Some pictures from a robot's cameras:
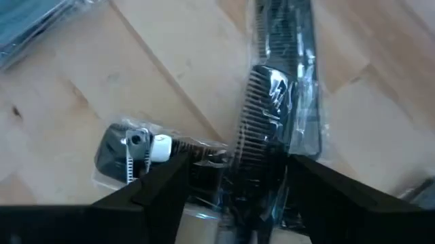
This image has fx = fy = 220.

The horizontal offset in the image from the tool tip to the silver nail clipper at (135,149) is 5cm to the left.
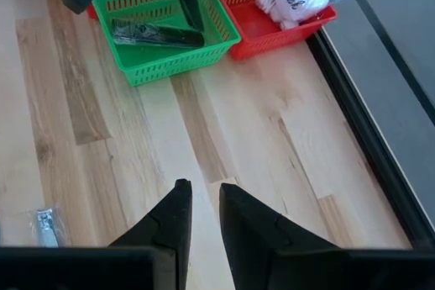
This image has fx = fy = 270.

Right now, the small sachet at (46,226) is 24cm from the gripper tips.
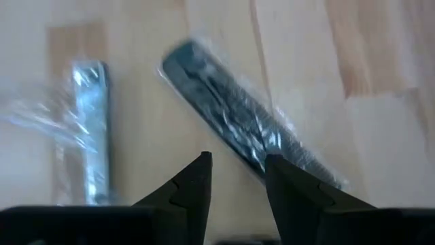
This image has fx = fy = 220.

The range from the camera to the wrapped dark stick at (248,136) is 12cm.
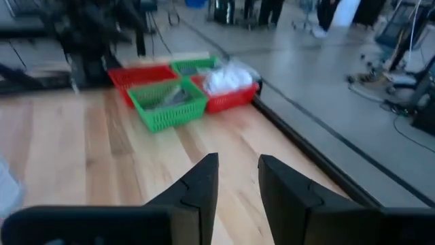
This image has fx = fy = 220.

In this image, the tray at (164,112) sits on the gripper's left.
